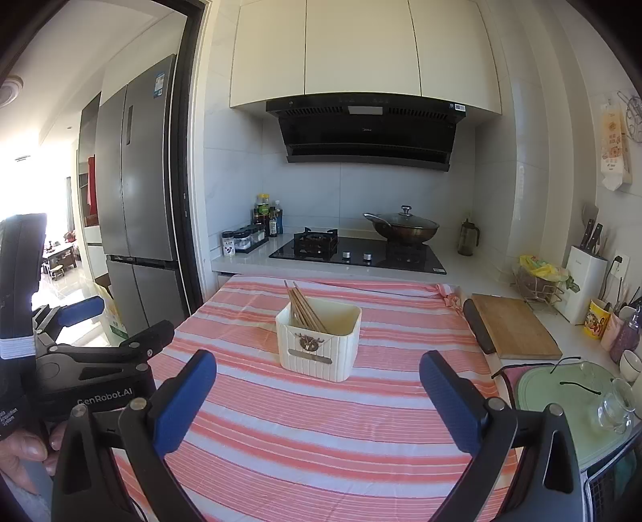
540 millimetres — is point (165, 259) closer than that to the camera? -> No
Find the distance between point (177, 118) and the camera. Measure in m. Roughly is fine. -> 0.72 metres
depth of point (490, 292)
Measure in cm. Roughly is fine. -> 73 centimetres
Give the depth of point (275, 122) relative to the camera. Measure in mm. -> 1265 millimetres
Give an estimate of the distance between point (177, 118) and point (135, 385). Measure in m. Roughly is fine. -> 1.06 metres
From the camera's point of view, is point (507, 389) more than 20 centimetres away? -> Yes
